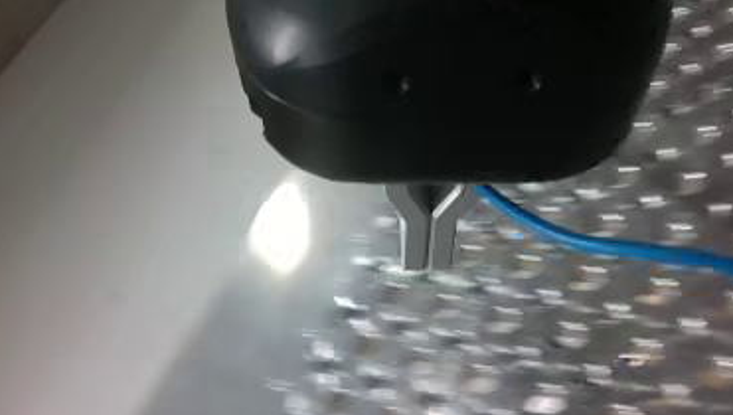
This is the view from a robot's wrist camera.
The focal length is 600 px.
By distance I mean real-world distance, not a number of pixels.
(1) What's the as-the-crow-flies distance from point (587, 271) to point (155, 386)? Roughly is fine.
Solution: Around 157 millimeters.
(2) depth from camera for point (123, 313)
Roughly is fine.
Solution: Depth: 249 millimeters.
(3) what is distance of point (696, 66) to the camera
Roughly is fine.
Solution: Estimated at 219 millimeters.
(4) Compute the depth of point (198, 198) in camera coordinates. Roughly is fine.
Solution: It's roughly 275 millimeters from the lens.
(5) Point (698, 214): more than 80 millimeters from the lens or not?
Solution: yep
